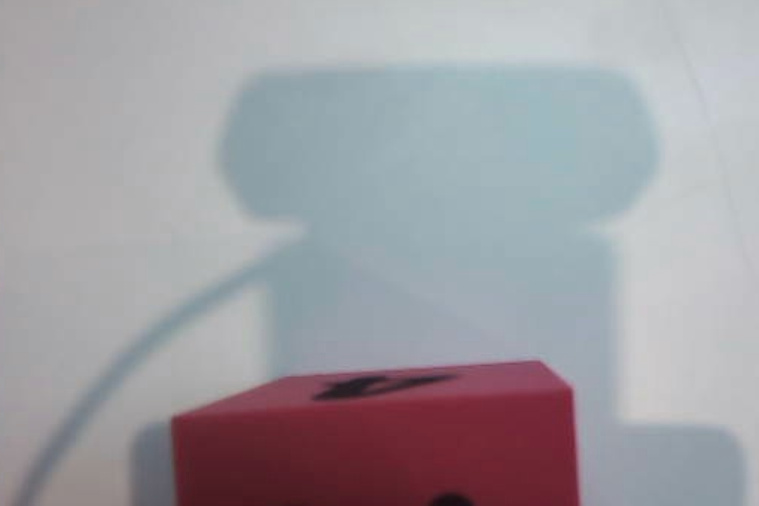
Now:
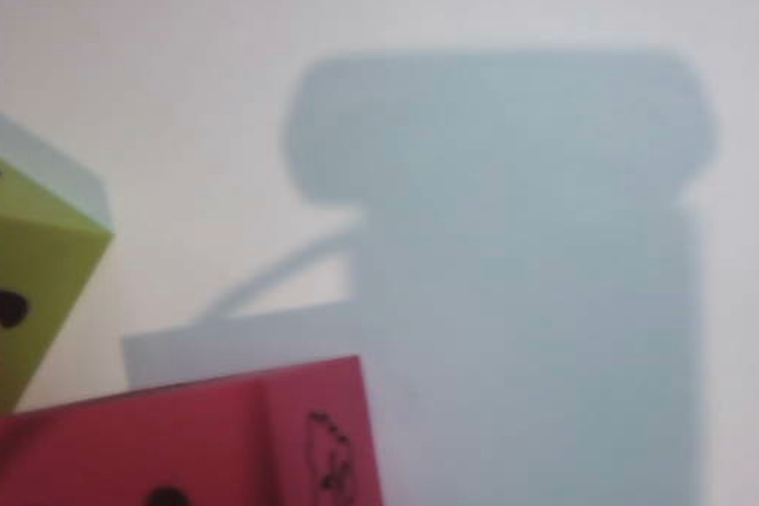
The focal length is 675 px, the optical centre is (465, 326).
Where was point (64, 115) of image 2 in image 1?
out of view
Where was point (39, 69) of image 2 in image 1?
out of view
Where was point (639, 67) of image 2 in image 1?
out of view
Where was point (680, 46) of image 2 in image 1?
out of view
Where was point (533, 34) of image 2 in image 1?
out of view
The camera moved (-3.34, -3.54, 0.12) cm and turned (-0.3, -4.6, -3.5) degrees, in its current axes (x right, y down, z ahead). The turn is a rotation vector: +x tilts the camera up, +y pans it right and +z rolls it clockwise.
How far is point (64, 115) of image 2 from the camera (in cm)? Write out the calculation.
Match in image 1: out of view, so can't triangulate
Estimated depth ≈ 14.3 cm
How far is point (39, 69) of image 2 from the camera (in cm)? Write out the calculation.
Match in image 1: out of view, so can't triangulate
Estimated depth ≈ 14.3 cm
